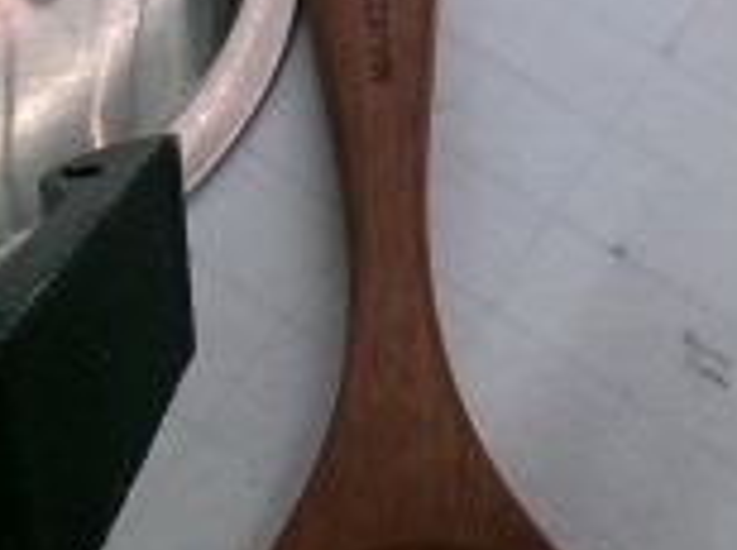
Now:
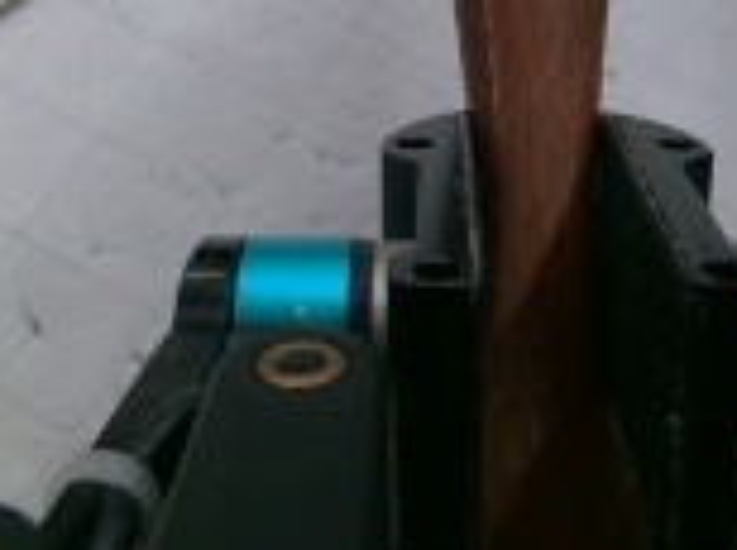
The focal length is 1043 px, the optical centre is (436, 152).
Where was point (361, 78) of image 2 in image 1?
[490, 375]
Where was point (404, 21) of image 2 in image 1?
[540, 305]
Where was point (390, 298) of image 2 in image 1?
on the gripper
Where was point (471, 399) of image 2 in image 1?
on the gripper
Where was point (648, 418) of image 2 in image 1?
on the gripper
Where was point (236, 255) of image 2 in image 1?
on the gripper
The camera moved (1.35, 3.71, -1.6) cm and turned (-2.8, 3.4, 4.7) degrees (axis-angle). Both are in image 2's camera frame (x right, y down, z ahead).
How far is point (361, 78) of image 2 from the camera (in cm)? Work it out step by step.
In image 1: (490, 375)
Lens distortion: small
Corrected for the turn = (490, 375) rotated by (2.8, -3.4, -4.7) degrees = (444, 319)
Parallax in y = 319 − 78 = 241 px
Pixels from centre = 319 − 152 = 167 px
Depth = (focal length × move down − pixels from centre × move ahead) ÷ parallax = (1043 × 3.71 − 167 × (-1.6)) ÷ 241 = (3869.53 − (-267.2)) ÷ 241 = 4136.73 ÷ 241 = 17.2 cm
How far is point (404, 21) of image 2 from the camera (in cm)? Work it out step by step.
In image 1: (540, 305)
Lens distortion: small
Corrected for the turn = (540, 305) rotated by (2.8, -3.4, -4.7) degrees = (487, 246)
Parallax in y = 246 − 21 = 225 px
Pixels from centre = 246 − 152 = 94 px
Depth = (focal length × move down − pixels from centre × move ahead) ÷ parallax = (1043 × 3.71 − 94 × (-1.6)) ÷ 225 = (3869.53 − (-150.4)) ÷ 225 = 4019.93 ÷ 225 = 17.9 cm
